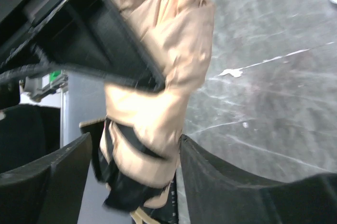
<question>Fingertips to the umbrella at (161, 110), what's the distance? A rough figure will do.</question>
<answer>About 0.03m.</answer>
